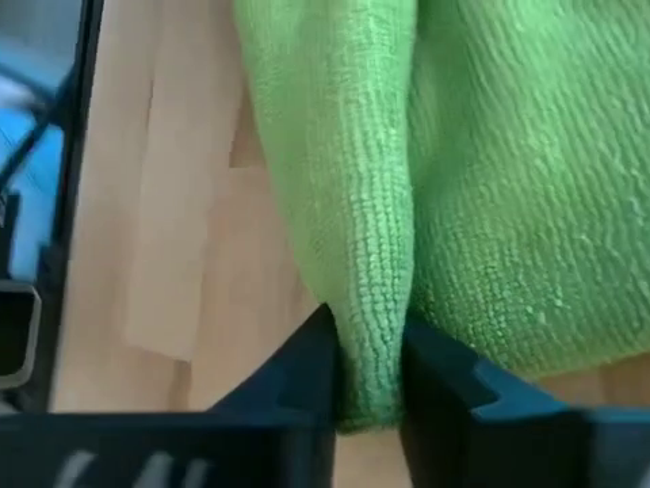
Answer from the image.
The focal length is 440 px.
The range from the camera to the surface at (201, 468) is 36 mm.
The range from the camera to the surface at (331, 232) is 95 mm.
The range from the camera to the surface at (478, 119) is 98 mm.
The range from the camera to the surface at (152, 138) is 174 mm.
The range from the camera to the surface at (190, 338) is 150 mm.
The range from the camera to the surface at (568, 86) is 90 mm.
